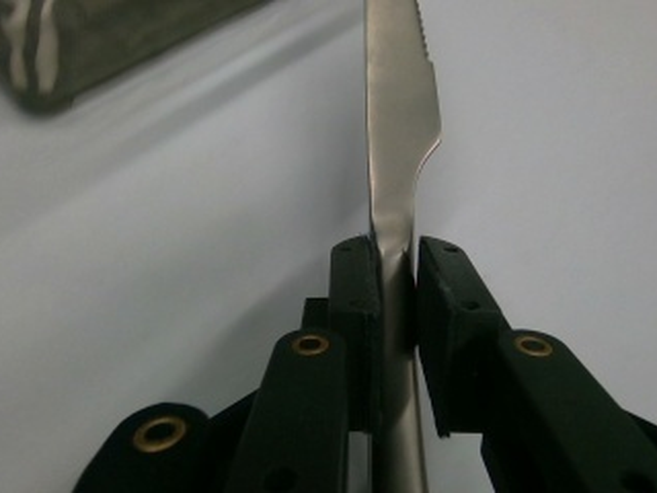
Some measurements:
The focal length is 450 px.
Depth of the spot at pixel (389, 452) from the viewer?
approx. 7.9 cm

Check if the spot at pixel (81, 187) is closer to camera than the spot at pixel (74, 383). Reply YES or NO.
NO

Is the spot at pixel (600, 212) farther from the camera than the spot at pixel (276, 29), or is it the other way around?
the spot at pixel (276, 29)

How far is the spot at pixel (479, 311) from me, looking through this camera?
approx. 7.1 cm

